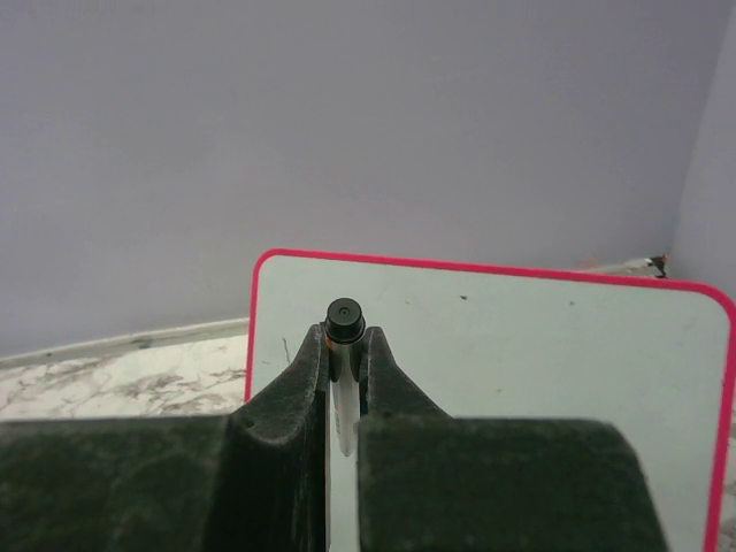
point (219, 369) distance from viewpoint (centimeters) = 63.3
point (74, 60) z distance from camera (centimeters) = 48.5
point (162, 39)/point (376, 222) farther from lens = point (376, 222)
point (438, 105) z-depth (centimeters) = 51.9
distance camera to point (299, 135) (centimeters) = 54.1
direct distance point (438, 105)–point (219, 369) (centimeters) = 45.4
measured distance point (74, 60) to point (299, 135) (centimeters) = 25.3
distance camera to point (577, 105) (centimeters) = 51.9
